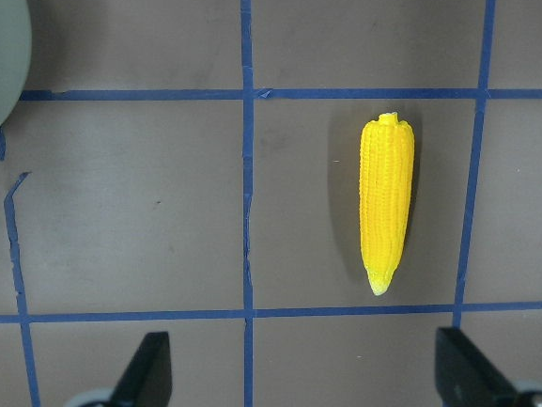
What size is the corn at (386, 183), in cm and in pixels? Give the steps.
Physical size ≈ 18.7 cm
Edge pixels: (383, 293), (388, 113)
Size in pixels = √((388 − 383)² + (293 − 113)²) = 180 px
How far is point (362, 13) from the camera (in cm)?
41.8
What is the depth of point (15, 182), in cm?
43.9
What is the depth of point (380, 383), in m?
0.514
